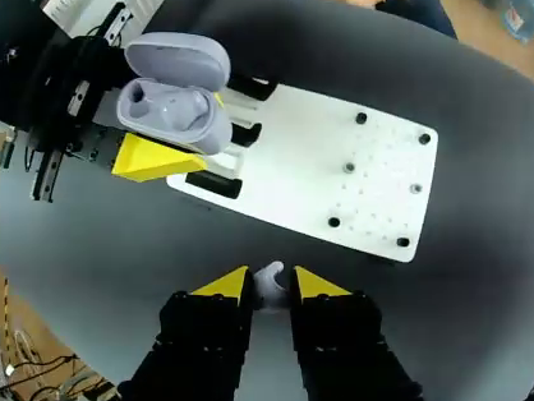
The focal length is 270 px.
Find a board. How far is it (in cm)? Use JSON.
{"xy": [378, 202], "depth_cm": 27.8}
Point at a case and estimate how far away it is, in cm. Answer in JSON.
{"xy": [176, 93], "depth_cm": 9.9}
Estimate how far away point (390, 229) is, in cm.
27.1
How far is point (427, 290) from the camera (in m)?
0.26
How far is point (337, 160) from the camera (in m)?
0.29
